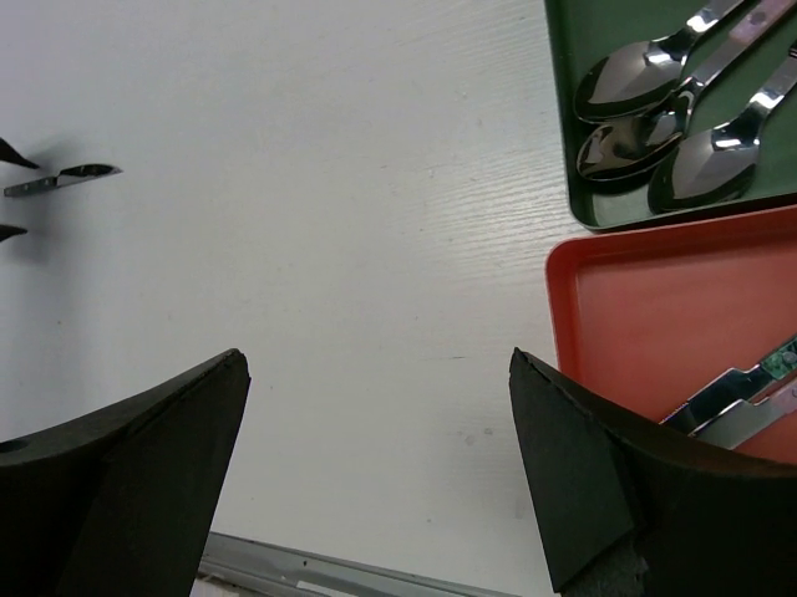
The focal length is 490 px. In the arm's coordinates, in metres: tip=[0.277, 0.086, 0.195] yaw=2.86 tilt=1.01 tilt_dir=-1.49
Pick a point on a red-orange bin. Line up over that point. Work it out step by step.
Red-orange bin: pixel (635, 312)
Where the gripper would land: (529, 340)
Offset right in the picture ~ 0.061 m
Offset up in the picture ~ 0.018 m
Picture right, in the arm's axes = (cos(yaw), sin(yaw)) = (cos(2.86), sin(2.86)) = (-0.961, 0.278)
Picture up, in the arm's axes = (-sin(yaw), cos(yaw)) = (-0.278, -0.961)
Move = offset right * picture right + offset up * picture up = 0.061 * (-0.961, 0.278) + 0.018 * (-0.278, -0.961) = (-0.064, 0.000) m
Goal = tip + move = (0.277, 0.086) + (-0.064, 0.000) = (0.213, 0.086) m
Distance to move = sqrt((-0.064)**2 + 0.000**2) = 0.064 m
Lined up already (within 0.02 m)? 0.064 >= 0.02, so no
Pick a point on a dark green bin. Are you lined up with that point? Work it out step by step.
Dark green bin: pixel (567, 124)
Where the gripper would land: (529, 340)
Offset right in the picture ~ 0.029 m
Offset up in the picture ~ 0.123 m
Picture right, in the arm's axes = (cos(yaw), sin(yaw)) = (cos(2.86), sin(2.86)) = (-0.961, 0.278)
Picture up, in the arm's axes = (-sin(yaw), cos(yaw)) = (-0.278, -0.961)
Move = offset right * picture right + offset up * picture up = 0.029 * (-0.961, 0.278) + 0.123 * (-0.278, -0.961) = (-0.062, -0.110) m
Goal = tip + move = (0.277, 0.086) + (-0.062, -0.110) = (0.215, -0.024) m
Distance to move = sqrt((-0.062)**2 + (-0.110)**2) = 0.126 m
Lined up (within 0.02 m)? 0.126 >= 0.02, so no
